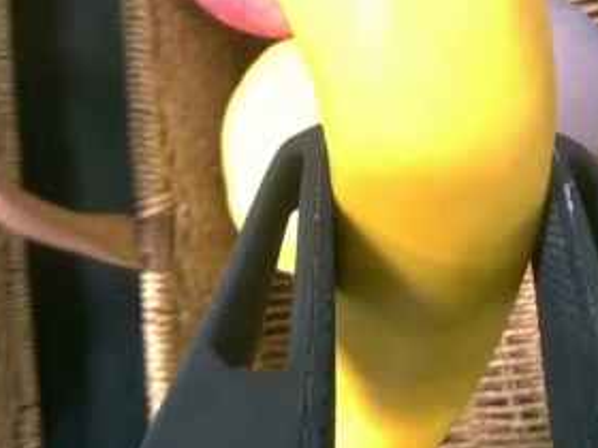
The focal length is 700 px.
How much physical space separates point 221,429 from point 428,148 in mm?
44

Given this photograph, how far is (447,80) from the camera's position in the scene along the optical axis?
86mm

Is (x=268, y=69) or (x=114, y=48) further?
(x=114, y=48)

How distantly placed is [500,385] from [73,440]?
0.18 m

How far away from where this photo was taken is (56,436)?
1.039 feet

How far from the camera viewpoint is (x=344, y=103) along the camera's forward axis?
0.307 ft

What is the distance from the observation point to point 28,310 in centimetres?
32.1

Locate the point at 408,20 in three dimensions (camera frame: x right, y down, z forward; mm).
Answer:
(14, -25, 83)

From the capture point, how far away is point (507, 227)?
0.10 m

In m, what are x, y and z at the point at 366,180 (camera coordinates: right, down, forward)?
(0.010, -0.006, 0.098)

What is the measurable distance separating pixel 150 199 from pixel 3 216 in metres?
0.04

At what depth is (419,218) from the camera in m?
0.10

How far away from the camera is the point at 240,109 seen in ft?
0.75

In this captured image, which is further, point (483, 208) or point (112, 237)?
point (112, 237)

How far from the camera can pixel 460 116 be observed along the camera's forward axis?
0.09m

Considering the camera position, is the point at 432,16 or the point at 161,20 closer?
the point at 432,16

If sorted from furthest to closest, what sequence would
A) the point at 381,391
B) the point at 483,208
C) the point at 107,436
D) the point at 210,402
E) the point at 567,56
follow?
the point at 107,436 > the point at 567,56 > the point at 381,391 > the point at 483,208 > the point at 210,402

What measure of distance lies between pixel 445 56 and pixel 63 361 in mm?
275

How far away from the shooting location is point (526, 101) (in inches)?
3.45

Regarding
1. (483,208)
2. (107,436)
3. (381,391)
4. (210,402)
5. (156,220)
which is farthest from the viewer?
(107,436)

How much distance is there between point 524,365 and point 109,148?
0.20 metres

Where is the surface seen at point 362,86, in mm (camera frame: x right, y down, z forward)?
(8, -18, 90)
